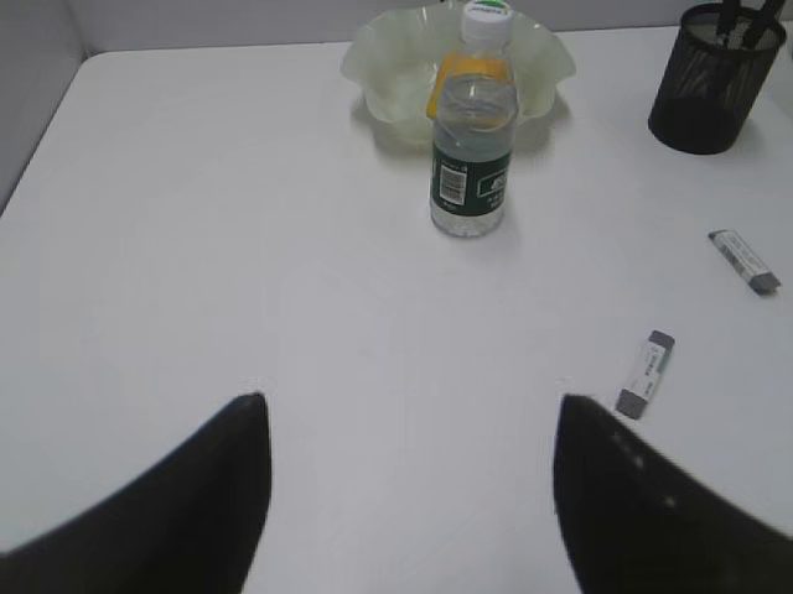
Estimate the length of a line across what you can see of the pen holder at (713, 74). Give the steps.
Real size ≈ 7.5 cm
Edge pixels: (671, 55), (762, 85)
Apparent size = √((762 − 671)² + (85 − 55)²) = 96 px
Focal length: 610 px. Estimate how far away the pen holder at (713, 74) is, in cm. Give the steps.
Distance = focal length × real size / apparent size = 610 × 7.5 / 96 = 47.7 cm
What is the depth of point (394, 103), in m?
0.596
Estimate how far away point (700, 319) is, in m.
0.425
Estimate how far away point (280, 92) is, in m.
0.617
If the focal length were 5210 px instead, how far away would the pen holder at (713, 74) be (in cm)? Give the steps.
Distance = focal length × real size / apparent size = 5210 × 7.5 / 96 = 407.0 cm
